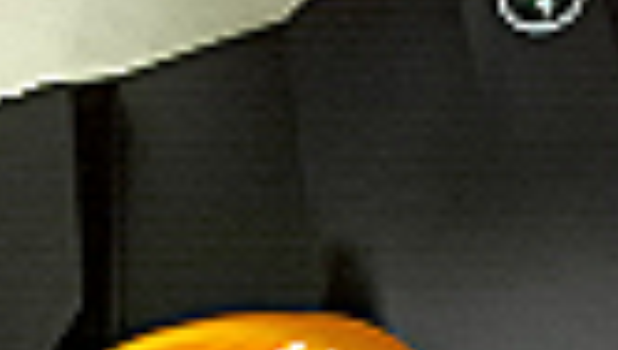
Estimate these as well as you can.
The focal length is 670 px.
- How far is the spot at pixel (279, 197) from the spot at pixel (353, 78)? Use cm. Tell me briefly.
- Around 10.4 cm, point to point.
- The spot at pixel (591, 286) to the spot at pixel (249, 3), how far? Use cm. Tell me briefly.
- Approximately 57.8 cm.
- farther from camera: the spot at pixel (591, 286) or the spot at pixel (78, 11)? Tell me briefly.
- the spot at pixel (78, 11)
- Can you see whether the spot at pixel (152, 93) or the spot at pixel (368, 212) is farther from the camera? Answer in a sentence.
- It's the spot at pixel (152, 93).
